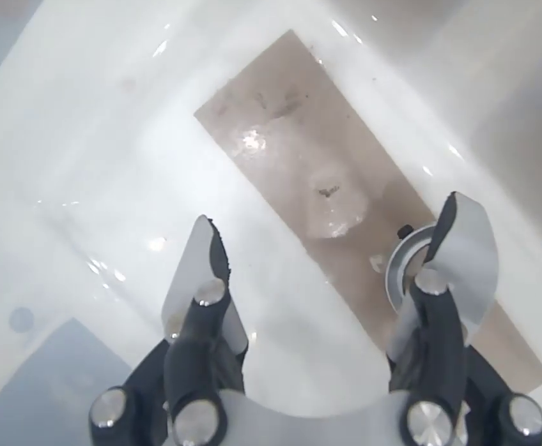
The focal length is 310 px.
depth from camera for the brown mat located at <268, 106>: 13.8 centimetres.
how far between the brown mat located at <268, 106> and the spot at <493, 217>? 11.4 centimetres.
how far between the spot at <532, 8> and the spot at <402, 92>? 6.7 centimetres.
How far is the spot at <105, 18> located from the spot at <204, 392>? 16.6 centimetres.
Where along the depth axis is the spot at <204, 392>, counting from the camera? 6.6 centimetres.
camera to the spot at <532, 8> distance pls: 10.9 centimetres.
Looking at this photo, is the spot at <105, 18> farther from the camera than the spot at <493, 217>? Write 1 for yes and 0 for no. 1
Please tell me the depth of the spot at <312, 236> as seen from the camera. 14.4 centimetres.
